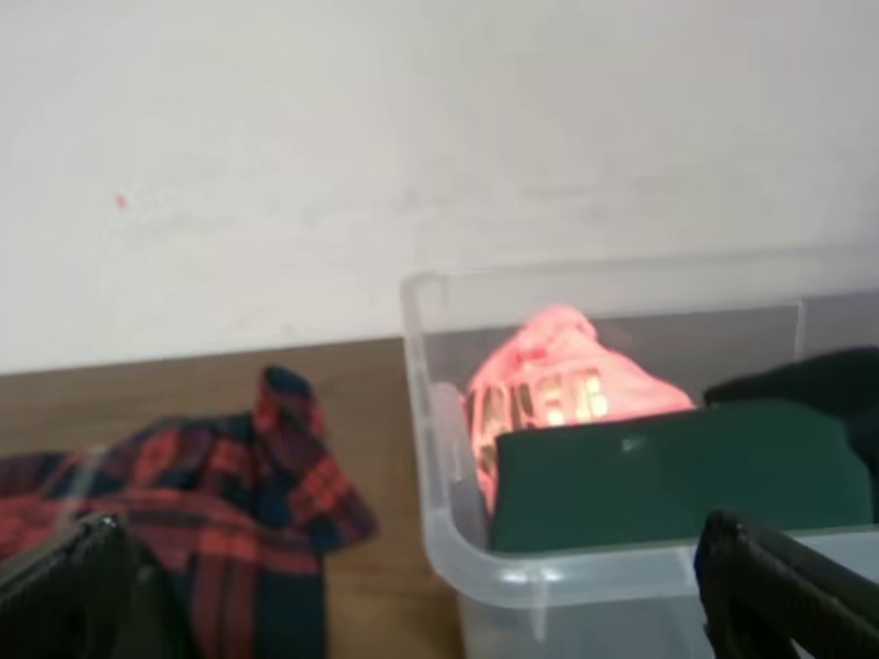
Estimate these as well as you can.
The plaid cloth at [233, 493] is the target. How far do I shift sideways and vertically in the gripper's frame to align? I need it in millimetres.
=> 100 mm left, 169 mm down
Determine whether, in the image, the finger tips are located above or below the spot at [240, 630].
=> Above
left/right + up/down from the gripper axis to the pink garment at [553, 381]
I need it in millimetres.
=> 97 mm right, 125 mm down
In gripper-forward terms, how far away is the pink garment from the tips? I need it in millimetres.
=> About 257 mm
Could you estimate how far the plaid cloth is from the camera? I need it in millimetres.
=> About 352 mm
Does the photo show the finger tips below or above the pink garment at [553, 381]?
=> Below
